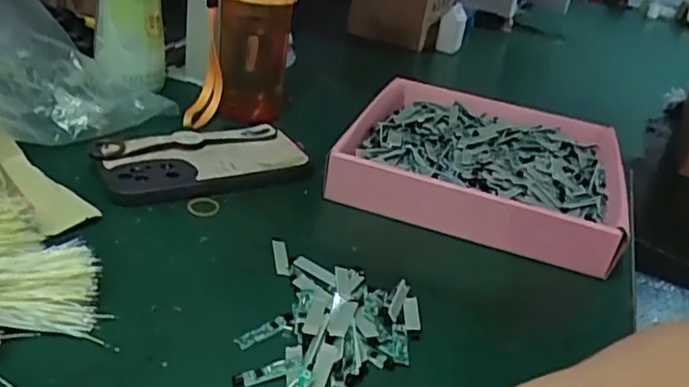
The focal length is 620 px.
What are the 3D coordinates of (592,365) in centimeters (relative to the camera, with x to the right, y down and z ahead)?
(10.9, 7.6, 27.3)

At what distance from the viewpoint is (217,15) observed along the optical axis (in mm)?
552

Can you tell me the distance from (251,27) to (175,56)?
0.15 metres

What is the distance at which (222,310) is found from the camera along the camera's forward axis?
351 millimetres

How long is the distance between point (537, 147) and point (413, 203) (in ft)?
0.60

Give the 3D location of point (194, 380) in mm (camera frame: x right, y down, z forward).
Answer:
(-73, 92, 305)

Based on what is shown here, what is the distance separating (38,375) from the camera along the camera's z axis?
0.29 metres

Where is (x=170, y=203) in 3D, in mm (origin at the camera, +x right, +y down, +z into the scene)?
(-123, 7, 441)

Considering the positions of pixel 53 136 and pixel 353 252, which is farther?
pixel 53 136

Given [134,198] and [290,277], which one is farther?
[134,198]

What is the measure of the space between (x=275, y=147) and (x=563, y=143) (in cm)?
27.3

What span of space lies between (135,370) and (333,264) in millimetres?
138

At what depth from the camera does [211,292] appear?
363 millimetres

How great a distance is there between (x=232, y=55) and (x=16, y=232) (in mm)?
279

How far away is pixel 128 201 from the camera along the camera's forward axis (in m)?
0.43

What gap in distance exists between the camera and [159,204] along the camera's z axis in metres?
0.44

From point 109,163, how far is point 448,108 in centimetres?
34.1

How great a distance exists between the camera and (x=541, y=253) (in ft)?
1.45

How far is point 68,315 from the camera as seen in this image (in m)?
0.32

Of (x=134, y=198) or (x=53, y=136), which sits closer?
(x=134, y=198)

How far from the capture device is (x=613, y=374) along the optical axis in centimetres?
26.1

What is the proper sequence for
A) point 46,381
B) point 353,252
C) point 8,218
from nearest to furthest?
point 46,381 → point 8,218 → point 353,252

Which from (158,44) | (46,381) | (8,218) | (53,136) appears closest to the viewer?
(46,381)
